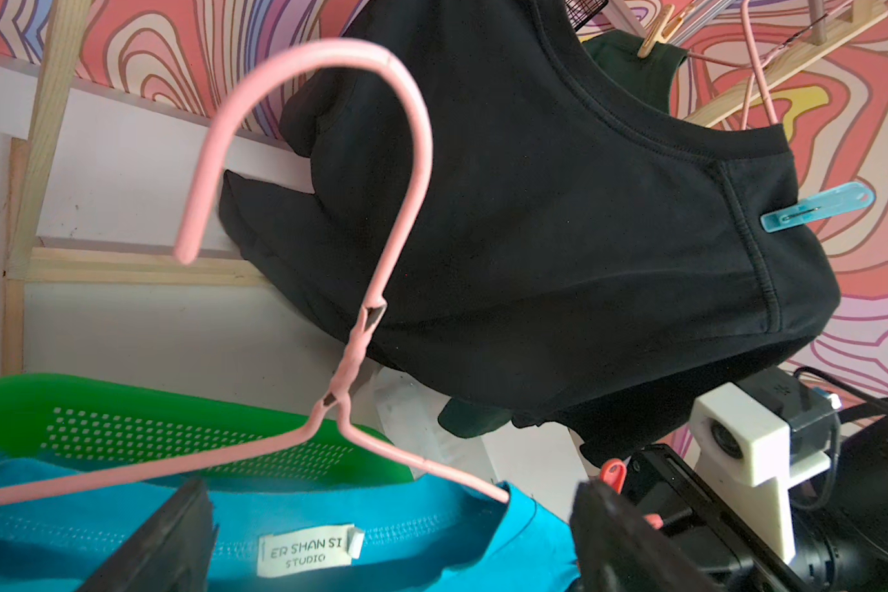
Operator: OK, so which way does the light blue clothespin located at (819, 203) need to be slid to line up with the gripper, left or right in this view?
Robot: Left.
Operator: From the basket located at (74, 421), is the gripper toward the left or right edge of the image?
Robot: Right.
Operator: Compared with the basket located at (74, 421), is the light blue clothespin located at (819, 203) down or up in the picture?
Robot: Up.
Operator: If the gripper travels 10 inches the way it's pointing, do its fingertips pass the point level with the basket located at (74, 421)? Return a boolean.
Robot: True
